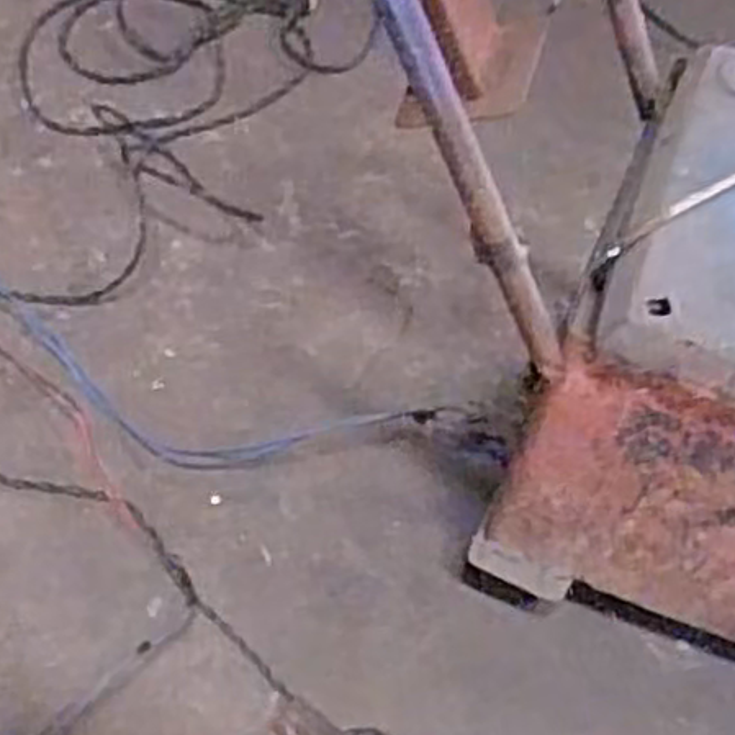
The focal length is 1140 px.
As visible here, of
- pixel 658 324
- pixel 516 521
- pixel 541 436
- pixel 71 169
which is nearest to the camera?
pixel 658 324

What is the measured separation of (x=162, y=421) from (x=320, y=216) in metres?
0.425

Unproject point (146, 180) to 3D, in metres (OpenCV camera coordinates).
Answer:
(-0.327, -0.272, 1.724)

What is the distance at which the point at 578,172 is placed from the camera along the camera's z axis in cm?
174.5

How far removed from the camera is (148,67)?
189.8 centimetres

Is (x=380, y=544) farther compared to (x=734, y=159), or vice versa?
(x=380, y=544)

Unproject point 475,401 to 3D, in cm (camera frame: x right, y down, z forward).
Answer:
(14.3, 4.7, 151.2)

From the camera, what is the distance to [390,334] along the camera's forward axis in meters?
1.635

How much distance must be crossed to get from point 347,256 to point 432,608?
1.851 ft

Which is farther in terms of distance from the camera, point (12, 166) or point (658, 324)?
point (12, 166)

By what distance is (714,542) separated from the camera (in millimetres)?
1141

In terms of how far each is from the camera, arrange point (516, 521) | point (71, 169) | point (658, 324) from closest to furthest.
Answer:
point (658, 324)
point (516, 521)
point (71, 169)

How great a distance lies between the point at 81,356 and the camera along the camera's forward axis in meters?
1.578

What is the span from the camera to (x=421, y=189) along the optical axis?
1.775 meters

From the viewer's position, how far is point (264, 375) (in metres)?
1.578

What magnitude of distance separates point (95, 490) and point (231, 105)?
2.239 feet

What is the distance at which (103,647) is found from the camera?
1366mm

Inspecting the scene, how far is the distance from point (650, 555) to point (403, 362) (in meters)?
0.517

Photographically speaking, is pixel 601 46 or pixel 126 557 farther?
pixel 601 46

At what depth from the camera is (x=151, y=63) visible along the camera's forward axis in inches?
75.07

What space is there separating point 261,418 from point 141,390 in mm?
169

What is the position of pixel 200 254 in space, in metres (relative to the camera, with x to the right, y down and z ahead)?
(-0.242, -0.160, 1.673)

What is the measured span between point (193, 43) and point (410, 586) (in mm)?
993
